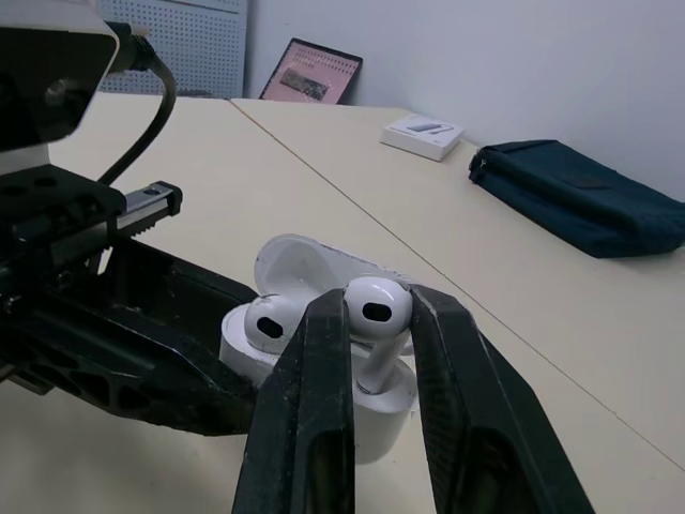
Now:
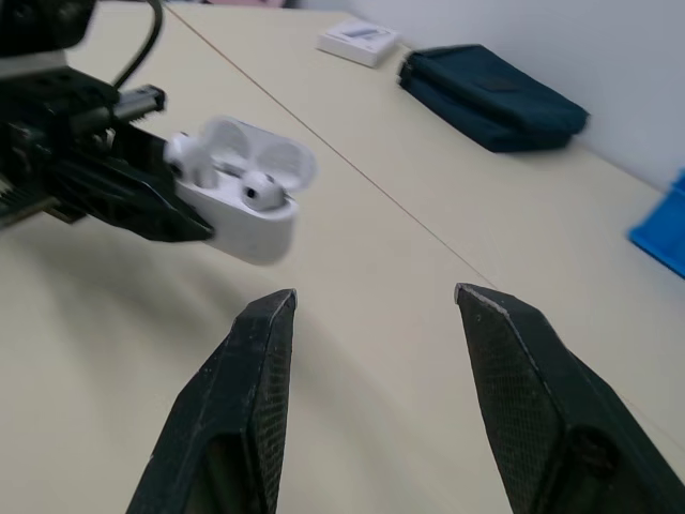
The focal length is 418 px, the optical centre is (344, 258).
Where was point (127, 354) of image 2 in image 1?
out of view
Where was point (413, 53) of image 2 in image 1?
[486, 147]
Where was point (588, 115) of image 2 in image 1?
out of view
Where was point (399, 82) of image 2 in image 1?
[471, 178]
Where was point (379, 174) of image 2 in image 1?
[469, 285]
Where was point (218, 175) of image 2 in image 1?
moved
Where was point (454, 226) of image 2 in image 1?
[575, 358]
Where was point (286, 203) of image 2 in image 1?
moved
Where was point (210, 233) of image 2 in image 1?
moved
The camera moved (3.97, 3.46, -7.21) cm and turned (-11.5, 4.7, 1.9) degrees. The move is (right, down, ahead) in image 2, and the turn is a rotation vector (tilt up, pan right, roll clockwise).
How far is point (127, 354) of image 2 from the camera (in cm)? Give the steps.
Match in image 1: out of view, so can't triangulate
Estimated depth ≈ 21.6 cm
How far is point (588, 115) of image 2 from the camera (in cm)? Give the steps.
Match in image 1: out of view, so can't triangulate
Estimated depth ≈ 56.3 cm
